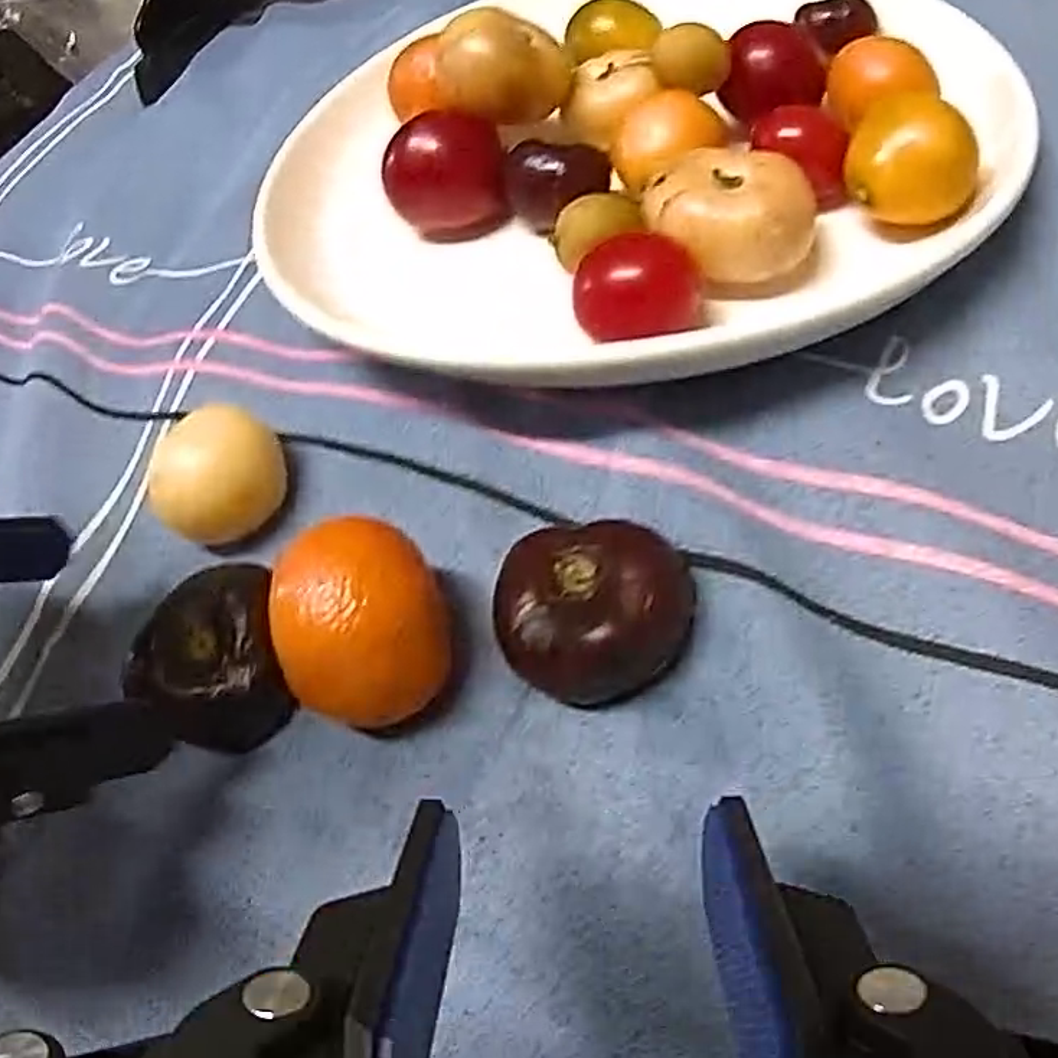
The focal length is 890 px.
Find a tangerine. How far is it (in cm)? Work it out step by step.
Location: (361, 626)
Endpoints: (353, 516), (365, 729)
Size in the image = √((365 − 353)² + (729 − 516)²) = 213 px
Real size ≈ 4.4 cm
Depth = focal length × real size / size in the image = 890 × 4.4 / 213 = 18.4 cm
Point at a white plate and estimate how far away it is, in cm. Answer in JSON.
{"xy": [480, 307], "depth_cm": 24.9}
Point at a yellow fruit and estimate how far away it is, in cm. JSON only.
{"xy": [216, 469], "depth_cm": 21.6}
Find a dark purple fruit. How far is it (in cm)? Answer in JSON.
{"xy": [201, 665], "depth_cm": 19.4}
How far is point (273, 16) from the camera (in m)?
0.443
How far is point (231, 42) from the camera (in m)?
0.445
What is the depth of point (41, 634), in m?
0.236
